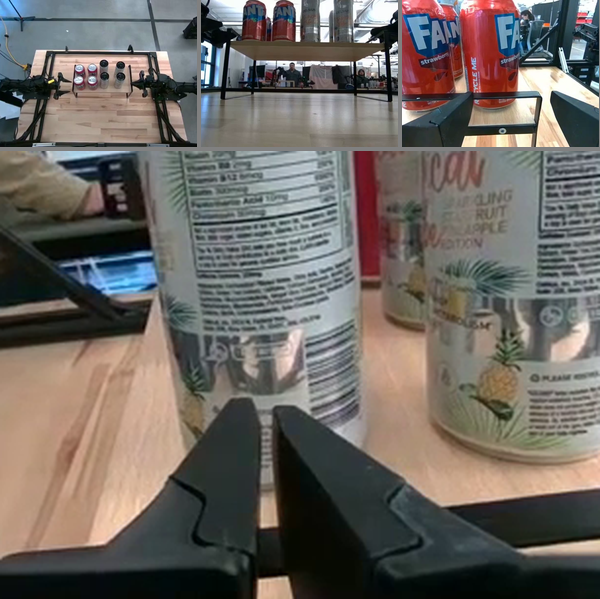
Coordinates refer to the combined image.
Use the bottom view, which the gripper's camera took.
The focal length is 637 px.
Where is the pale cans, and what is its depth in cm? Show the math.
Position in the image: (253, 199)
Endpoints: (150, 229), (354, 218)
Apparent size = √((354 - 150)² + (229 - 218)²) = 204 px
True size ≈ 5.1 cm
Distance = focal length · true size / apparent size = 637 · 5.1 / 204 = 15.9 cm
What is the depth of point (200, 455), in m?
0.080
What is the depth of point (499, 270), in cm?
15.8
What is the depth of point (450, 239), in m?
0.168
